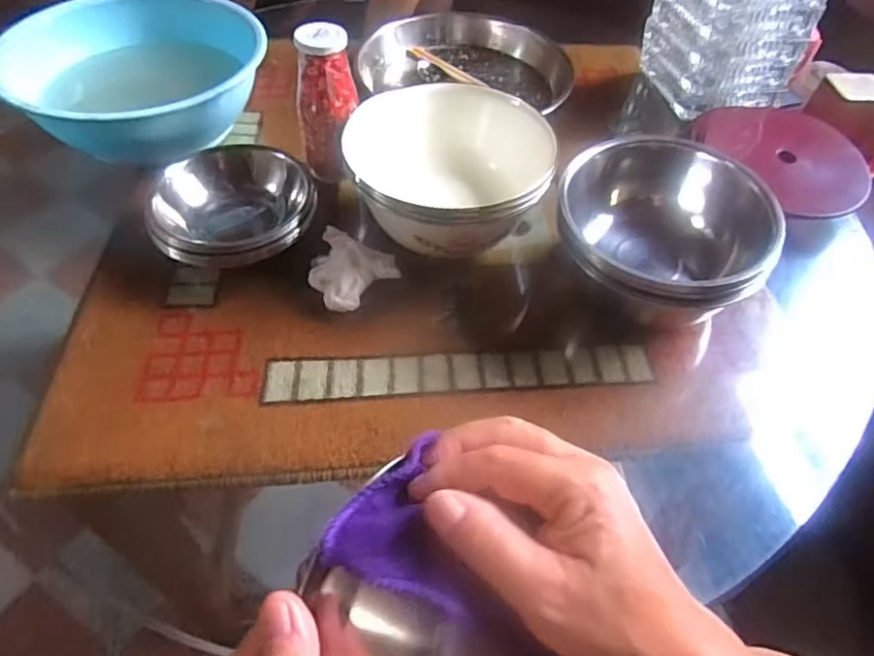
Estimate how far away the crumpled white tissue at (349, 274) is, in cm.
58.2
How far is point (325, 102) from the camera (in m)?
0.61
